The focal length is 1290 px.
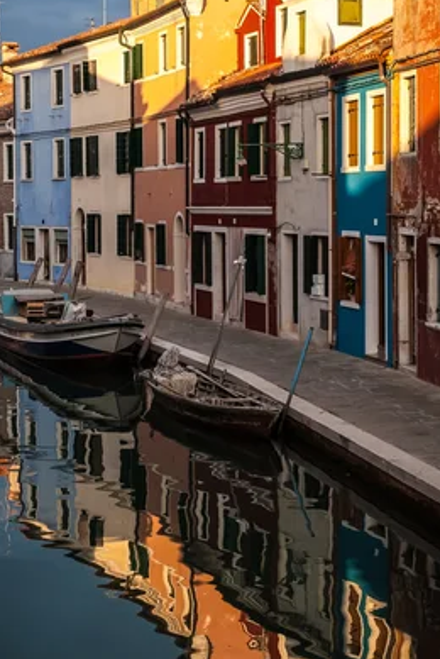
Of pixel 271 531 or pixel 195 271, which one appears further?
pixel 195 271

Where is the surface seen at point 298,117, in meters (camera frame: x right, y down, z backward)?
(1.77, -4.75, -28.85)

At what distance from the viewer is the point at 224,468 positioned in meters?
19.7

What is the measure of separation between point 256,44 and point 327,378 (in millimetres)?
13879

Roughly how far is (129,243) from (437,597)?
29.8 m

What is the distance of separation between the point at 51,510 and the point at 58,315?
15577 millimetres

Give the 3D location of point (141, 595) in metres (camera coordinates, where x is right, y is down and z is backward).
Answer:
(-0.82, 2.77, -13.46)

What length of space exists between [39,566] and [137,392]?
12.9 metres

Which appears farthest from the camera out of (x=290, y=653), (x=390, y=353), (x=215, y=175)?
(x=215, y=175)

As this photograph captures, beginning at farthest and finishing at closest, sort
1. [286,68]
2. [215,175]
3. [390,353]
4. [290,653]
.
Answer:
1. [215,175]
2. [286,68]
3. [390,353]
4. [290,653]

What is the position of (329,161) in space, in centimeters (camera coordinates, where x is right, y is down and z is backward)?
(232, -356, -2735)

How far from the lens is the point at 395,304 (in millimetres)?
23822

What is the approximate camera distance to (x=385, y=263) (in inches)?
982

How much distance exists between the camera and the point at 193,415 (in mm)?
22166

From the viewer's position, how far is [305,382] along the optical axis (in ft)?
74.8

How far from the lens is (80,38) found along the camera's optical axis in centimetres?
4378

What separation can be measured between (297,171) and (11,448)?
10688mm

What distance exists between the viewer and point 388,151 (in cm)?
2408

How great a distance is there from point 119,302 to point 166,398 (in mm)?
16607

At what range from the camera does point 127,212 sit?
42.1m

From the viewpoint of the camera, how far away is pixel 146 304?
38.7 metres

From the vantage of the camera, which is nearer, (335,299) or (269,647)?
(269,647)

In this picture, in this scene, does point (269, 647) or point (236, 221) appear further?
point (236, 221)
